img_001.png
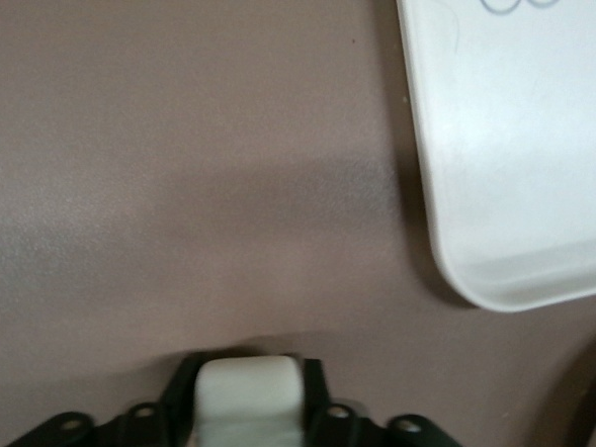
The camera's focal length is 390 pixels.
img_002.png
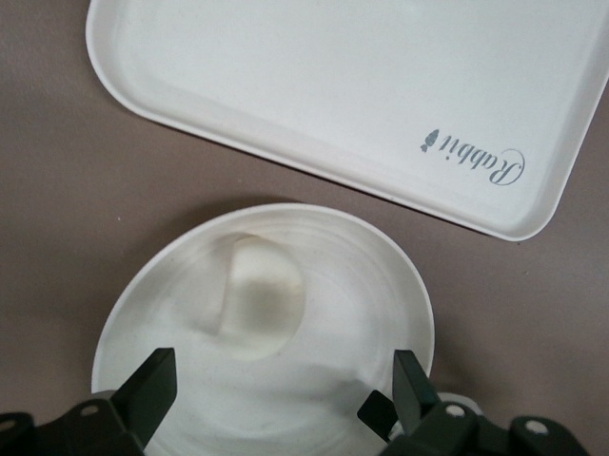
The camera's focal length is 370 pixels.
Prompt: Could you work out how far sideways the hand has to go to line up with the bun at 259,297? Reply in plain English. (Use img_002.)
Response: For the bun at 259,297: 18 mm to the left.

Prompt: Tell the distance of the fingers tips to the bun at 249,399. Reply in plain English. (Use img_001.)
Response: 42 mm in a straight line.

